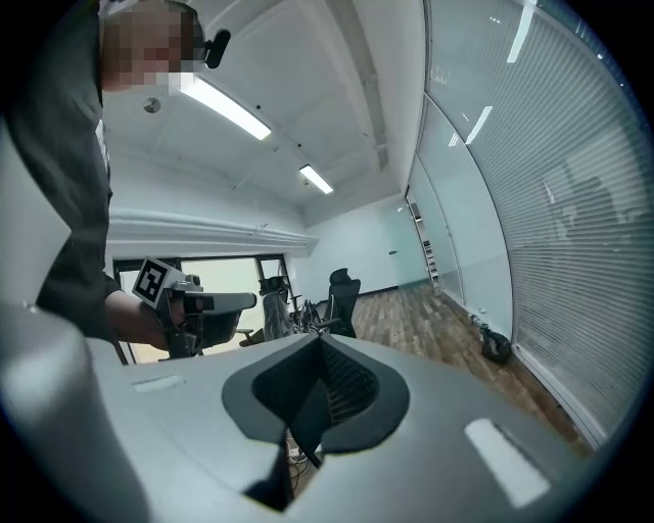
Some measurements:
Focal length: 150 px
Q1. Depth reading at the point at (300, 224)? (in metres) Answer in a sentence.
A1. The point at (300, 224) sits 4.80 m from the camera.

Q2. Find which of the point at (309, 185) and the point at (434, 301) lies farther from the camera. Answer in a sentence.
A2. Between the point at (309, 185) and the point at (434, 301), the more distant from the lens is the point at (309, 185).

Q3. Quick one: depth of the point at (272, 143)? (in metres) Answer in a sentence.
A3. In this image, the depth of the point at (272, 143) is roughly 2.26 m.

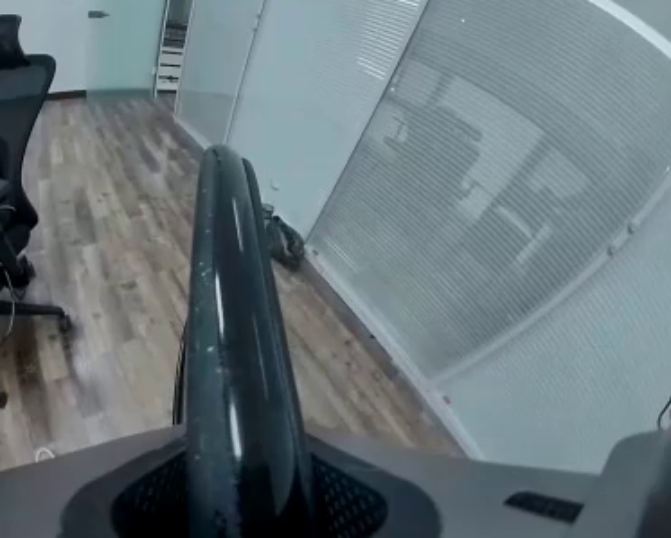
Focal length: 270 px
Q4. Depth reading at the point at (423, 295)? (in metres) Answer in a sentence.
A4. The point at (423, 295) sits 1.40 m from the camera.

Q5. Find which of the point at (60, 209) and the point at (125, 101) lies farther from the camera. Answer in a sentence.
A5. Between the point at (60, 209) and the point at (125, 101), the more distant from the lens is the point at (125, 101).

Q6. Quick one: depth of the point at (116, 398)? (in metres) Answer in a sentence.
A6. In this image, the depth of the point at (116, 398) is roughly 0.69 m.

